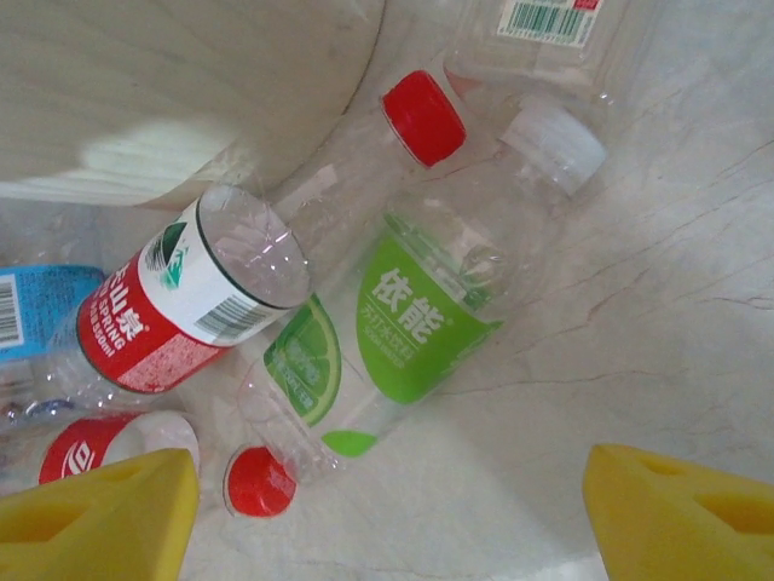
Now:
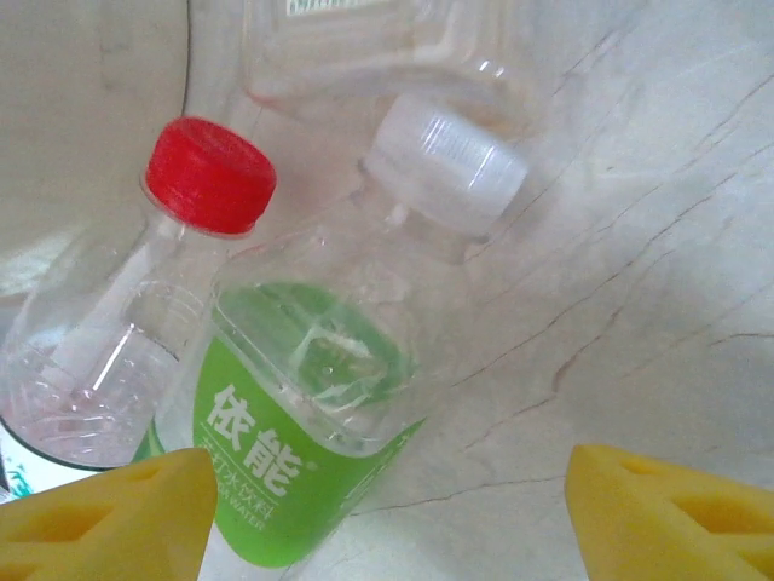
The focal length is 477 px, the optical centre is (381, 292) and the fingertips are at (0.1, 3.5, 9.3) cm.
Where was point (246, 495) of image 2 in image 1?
[394, 343]
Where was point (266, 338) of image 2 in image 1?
[432, 234]
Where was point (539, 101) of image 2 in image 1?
[624, 123]
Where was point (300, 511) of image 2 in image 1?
[431, 357]
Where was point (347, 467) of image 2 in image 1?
[468, 329]
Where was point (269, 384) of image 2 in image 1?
[427, 267]
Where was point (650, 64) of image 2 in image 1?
[699, 117]
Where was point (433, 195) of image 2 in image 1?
[550, 161]
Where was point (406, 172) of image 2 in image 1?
[535, 144]
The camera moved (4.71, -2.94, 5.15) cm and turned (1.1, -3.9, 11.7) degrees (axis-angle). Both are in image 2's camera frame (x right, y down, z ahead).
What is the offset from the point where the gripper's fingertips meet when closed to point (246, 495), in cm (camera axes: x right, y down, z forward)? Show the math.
In image 1: (394, 343)
Lens distortion: small
Corrected for the turn = (394, 343) rotated by (-1.1, 3.9, -11.7) degrees = (438, 345)
Parallax in x = 438 − 246 = 192 px
Pixels from centre = 438 − 381 = 57 px
Depth = (focal length × move right − pixels from centre × move ahead) ÷ parallax = (477 × 4.71 − 57 × 5.15) ÷ 192 = (2246.67 − 293.55) ÷ 192 = 1953.12 ÷ 192 = 10.2 cm
Right of the camera = (x − centre x) × depth ÷ focal length = (246 − 381) × 10.2 ÷ 477 = -2.9 cm
Down from the camera = (y − centre y) × depth ÷ focal length = (495 − 292) × 10.2 ÷ 477 = 4.3 cm
Offset = (right, down, depth) − fingertips = (-2.9, 4.3, 10.2) − (0.1, 3.5, 9.3) = (-3.0, 0.8, 0.9) cm
Between the fingers? maybe
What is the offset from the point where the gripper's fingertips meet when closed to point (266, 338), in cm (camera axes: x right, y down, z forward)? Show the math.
In image 1: (432, 234)
Lens distortion: small
Corrected for the turn = (432, 234) rotated by (-1.1, 3.9, -11.7) degrees = (453, 230)
Parallax in x = 453 − 266 = 187 px
Pixels from centre = 453 − 381 = 72 px
Depth = (focal length × move right − pixels from centre × move ahead) ÷ parallax = (477 × 4.71 − 72 × 5.15) ÷ 187 = (2246.67 − 370.8) ÷ 187 = 1875.87 ÷ 187 = 10.0 cm
Right of the camera = (x − centre x) × depth ÷ focal length = (266 − 381) × 10.0 ÷ 477 = -2.4 cm
Down from the camera = (y − centre y) × depth ÷ focal length = (338 − 292) × 10.0 ÷ 477 = 1.0 cm
Offset = (right, down, depth) − fingertips = (-2.4, 1.0, 10.0) − (0.1, 3.5, 9.3) = (-2.5, -2.5, 0.7) cm
Between the fingers? no
